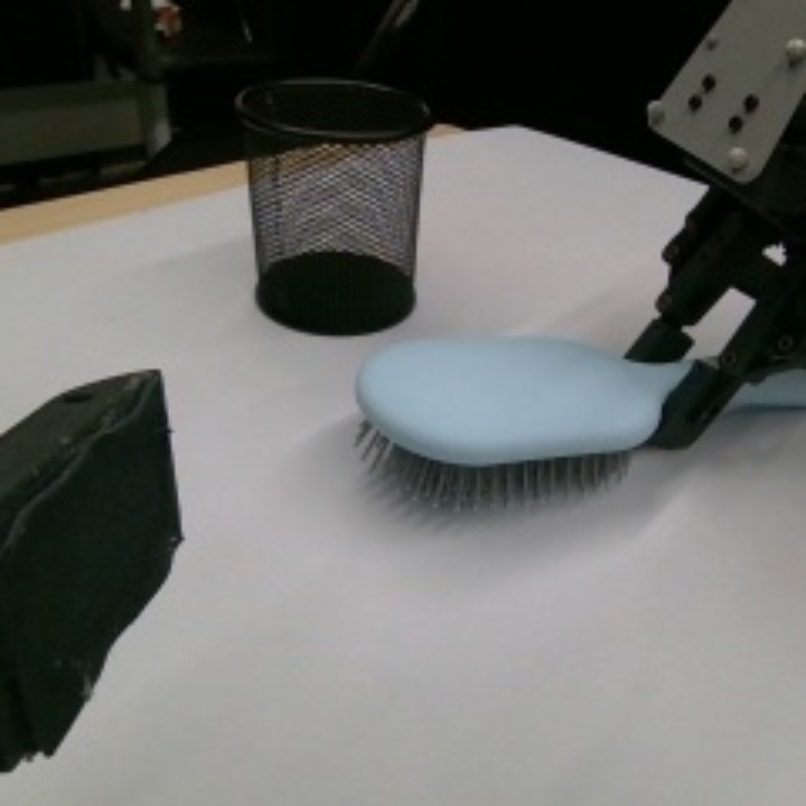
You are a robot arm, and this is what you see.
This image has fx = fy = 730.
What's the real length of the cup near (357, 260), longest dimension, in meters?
0.128 meters.

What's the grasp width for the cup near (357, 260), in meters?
0.075 meters.

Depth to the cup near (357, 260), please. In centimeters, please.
33.7 centimeters.

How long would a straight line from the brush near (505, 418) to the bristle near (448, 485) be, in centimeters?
4.2 centimeters.

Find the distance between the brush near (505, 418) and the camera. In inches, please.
9.9 inches.

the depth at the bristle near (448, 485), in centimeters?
27.8 centimeters.

